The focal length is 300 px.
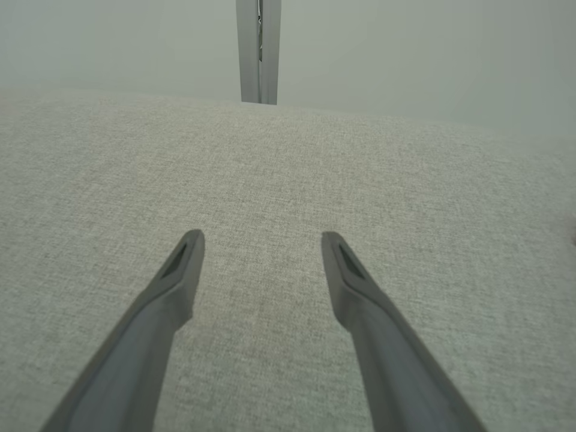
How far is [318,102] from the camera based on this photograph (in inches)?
23.24

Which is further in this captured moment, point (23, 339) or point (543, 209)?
point (543, 209)

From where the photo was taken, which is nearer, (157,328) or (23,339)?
(157,328)

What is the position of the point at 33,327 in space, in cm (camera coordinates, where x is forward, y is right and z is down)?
(11.1, -10.7, 4.8)

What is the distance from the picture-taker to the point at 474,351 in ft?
0.410

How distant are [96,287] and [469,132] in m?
0.314

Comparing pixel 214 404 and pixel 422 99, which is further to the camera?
pixel 422 99

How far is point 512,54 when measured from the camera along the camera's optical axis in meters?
0.499

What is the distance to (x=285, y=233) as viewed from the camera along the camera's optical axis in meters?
0.160

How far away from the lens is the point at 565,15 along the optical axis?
0.455m

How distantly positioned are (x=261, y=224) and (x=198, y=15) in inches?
20.52

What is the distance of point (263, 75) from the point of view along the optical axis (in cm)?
57.0

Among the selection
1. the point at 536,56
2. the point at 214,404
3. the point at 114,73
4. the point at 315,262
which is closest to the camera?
the point at 214,404

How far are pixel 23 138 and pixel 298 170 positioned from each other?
0.230 meters

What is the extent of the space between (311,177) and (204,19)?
0.482 meters

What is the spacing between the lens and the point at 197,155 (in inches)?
8.29

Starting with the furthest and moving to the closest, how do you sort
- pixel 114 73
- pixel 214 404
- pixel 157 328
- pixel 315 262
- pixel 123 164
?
1. pixel 114 73
2. pixel 123 164
3. pixel 315 262
4. pixel 214 404
5. pixel 157 328

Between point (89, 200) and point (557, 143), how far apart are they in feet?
1.246

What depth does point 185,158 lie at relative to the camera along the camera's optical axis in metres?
0.206

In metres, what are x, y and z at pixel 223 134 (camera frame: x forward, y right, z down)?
(0.239, -0.053, -0.067)

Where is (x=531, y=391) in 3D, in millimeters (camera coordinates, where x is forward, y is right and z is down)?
(116, 90, 65)

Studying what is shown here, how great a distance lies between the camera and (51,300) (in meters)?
0.120

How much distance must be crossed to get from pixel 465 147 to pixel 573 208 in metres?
0.082
